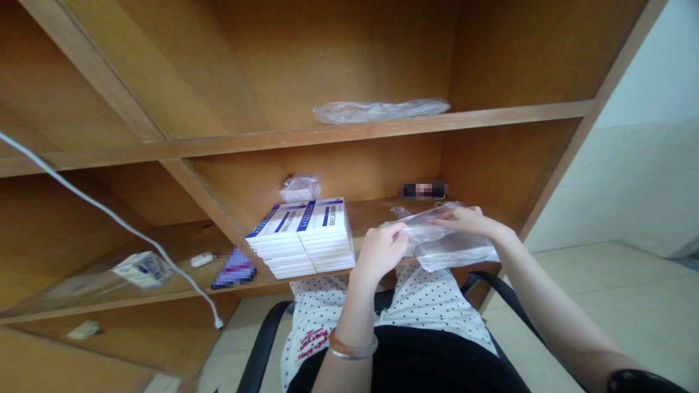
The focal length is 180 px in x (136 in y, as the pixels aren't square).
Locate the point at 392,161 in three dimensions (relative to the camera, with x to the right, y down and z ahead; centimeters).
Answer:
(14.9, -15.5, 60.0)

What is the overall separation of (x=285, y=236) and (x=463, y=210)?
12.77 inches

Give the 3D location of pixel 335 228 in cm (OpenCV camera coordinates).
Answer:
(-2.3, 7.1, 29.9)

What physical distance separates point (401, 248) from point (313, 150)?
0.451 metres

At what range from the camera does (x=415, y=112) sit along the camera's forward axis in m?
0.279

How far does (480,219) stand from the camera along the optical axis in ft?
0.946

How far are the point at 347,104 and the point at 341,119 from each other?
3.0 centimetres

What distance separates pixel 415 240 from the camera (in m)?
0.285

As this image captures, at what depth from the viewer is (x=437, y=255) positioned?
0.354 m

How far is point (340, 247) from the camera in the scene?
1.053ft

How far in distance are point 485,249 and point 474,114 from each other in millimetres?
340

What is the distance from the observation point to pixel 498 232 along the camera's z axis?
262mm

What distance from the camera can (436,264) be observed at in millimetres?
346

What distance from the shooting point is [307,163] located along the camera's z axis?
0.587 m

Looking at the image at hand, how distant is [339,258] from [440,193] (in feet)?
1.527

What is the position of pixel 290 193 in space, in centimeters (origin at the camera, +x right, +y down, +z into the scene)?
(-15.3, -1.0, 48.6)

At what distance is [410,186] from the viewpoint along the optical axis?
25.60 inches

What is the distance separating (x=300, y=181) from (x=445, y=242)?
1.357 ft
